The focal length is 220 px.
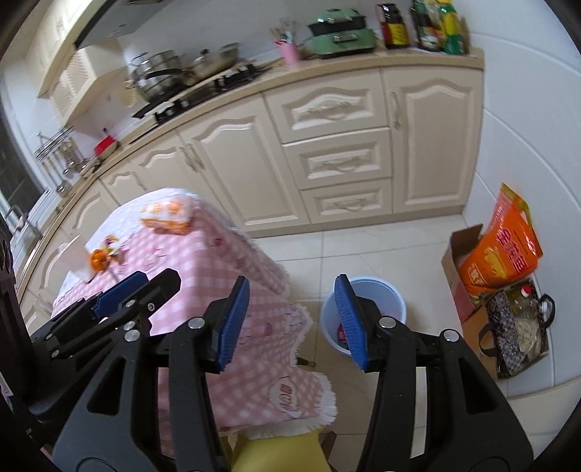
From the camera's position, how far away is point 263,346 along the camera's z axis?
1.098ft

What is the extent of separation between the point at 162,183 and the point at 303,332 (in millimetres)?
997

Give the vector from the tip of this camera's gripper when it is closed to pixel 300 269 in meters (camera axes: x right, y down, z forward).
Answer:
(0.037, 0.186, 0.932)

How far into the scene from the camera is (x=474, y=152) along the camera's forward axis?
67.2cm

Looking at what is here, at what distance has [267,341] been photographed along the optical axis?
347 mm

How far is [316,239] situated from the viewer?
1.15 metres

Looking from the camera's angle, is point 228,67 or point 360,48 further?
point 228,67

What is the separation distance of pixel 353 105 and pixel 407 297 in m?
0.76

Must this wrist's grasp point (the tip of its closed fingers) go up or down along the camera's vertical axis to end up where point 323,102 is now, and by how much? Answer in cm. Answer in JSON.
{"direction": "up", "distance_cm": 44.1}

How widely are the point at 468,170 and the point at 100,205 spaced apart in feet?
6.65

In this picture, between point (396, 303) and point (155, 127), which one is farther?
point (155, 127)

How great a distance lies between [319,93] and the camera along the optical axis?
0.65m

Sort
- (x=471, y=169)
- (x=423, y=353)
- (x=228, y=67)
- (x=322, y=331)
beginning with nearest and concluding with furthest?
(x=423, y=353) → (x=322, y=331) → (x=471, y=169) → (x=228, y=67)

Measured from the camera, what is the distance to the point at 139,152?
34.71 inches

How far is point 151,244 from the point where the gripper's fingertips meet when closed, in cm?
29.0

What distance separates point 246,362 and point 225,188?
87.4 cm

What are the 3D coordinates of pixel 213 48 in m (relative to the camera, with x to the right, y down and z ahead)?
(-0.454, -1.013, 0.943)

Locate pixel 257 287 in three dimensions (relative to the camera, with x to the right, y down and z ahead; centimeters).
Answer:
(-5.6, 10.2, 34.9)

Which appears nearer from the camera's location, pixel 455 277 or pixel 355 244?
pixel 455 277

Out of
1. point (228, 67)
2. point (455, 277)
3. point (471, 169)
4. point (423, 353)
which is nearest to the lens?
point (423, 353)

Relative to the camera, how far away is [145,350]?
0.200ft

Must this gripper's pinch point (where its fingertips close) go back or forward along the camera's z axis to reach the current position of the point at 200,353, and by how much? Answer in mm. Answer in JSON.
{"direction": "back", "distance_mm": 66}

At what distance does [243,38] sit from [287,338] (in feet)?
4.50

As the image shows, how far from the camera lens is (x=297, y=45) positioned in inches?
33.93

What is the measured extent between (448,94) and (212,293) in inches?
34.70

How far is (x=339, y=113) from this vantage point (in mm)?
689

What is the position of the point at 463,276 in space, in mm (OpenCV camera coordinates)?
(643, 197, 641)
